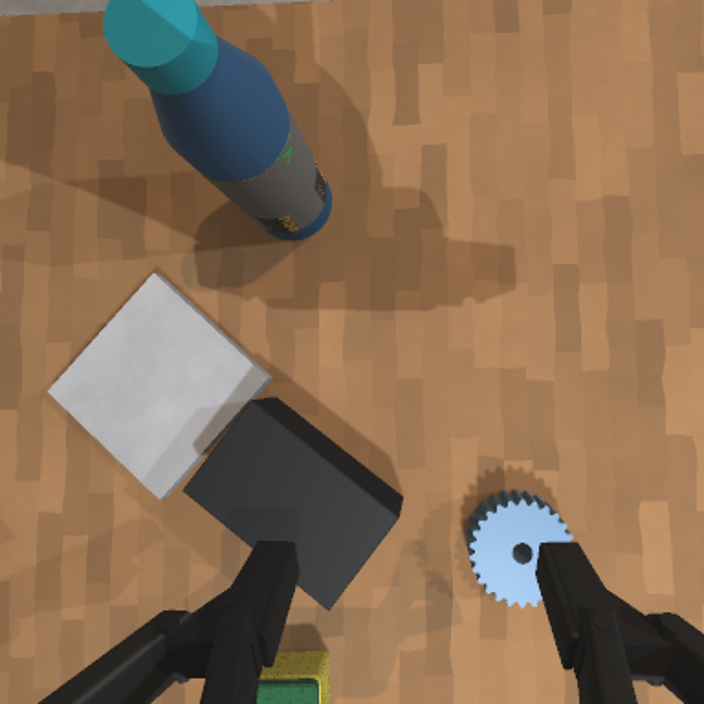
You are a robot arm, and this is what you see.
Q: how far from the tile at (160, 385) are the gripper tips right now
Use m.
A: approx. 0.209 meters
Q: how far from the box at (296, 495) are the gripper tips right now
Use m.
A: approx. 0.117 meters
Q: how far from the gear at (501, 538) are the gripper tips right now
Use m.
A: approx. 0.126 meters
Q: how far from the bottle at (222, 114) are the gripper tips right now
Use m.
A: approx. 0.166 meters
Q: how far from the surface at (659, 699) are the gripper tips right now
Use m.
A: approx. 0.234 meters
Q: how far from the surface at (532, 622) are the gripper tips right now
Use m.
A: approx. 0.176 meters
